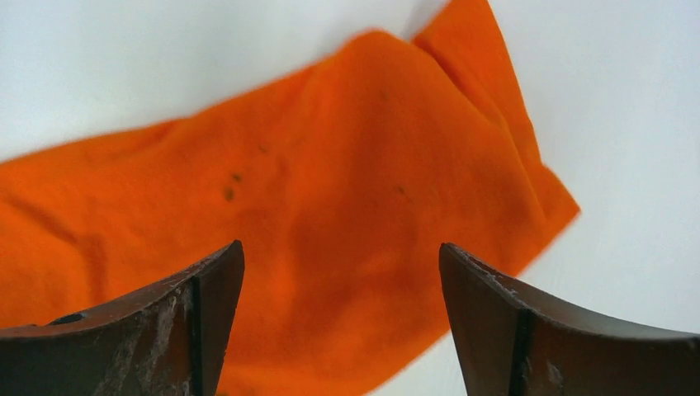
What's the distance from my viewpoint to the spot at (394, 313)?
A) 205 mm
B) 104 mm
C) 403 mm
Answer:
A
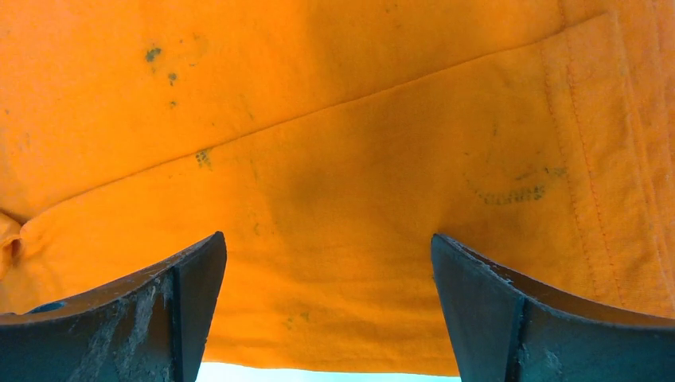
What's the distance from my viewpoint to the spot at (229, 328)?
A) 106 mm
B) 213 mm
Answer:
B
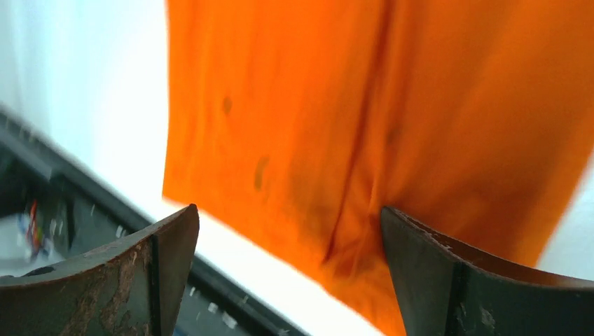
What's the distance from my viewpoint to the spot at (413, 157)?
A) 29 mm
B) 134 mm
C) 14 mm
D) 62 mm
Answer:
B
